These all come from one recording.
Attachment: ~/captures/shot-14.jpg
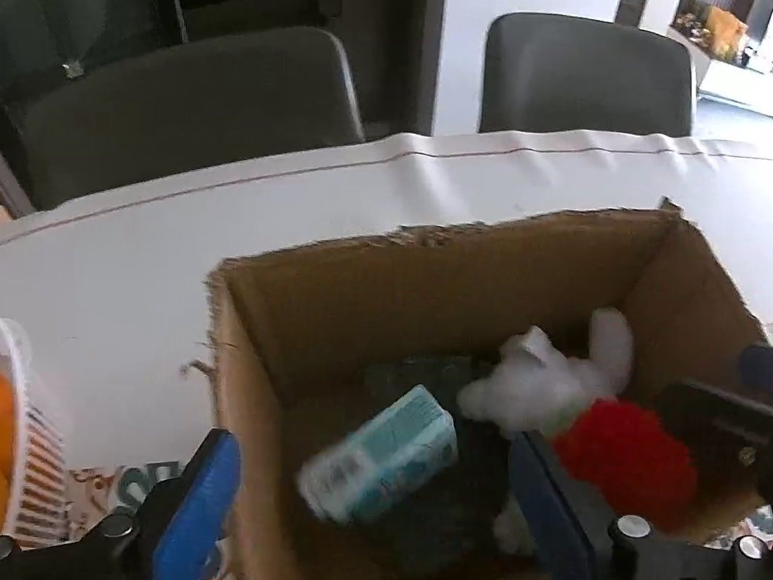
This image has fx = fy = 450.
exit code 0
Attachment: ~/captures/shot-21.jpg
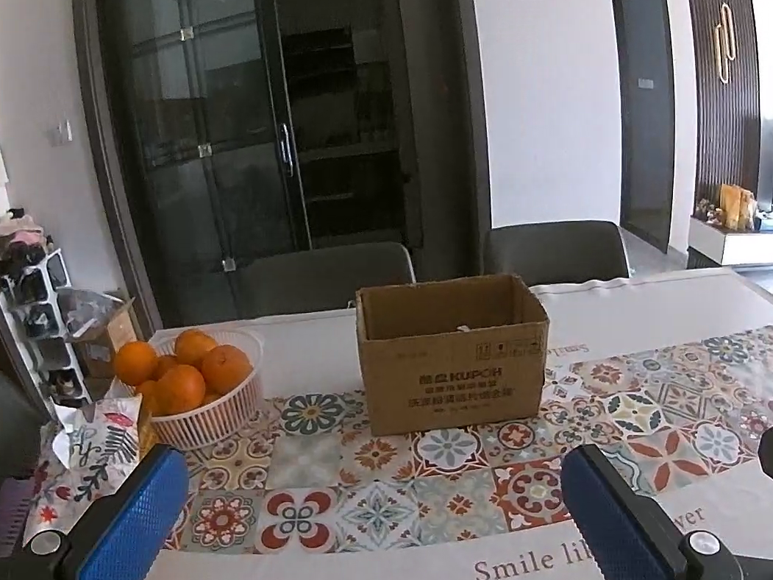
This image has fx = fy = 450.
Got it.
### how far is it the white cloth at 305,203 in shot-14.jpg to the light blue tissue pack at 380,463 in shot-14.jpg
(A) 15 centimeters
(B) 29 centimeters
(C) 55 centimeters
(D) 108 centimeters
(B)

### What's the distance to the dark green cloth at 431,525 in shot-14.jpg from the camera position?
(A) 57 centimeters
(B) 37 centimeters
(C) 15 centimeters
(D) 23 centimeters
(D)

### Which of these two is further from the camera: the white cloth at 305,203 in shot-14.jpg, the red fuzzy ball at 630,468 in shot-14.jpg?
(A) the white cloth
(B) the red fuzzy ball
(A)

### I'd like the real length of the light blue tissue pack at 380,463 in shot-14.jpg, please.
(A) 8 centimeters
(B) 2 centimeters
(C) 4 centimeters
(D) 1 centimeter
(A)

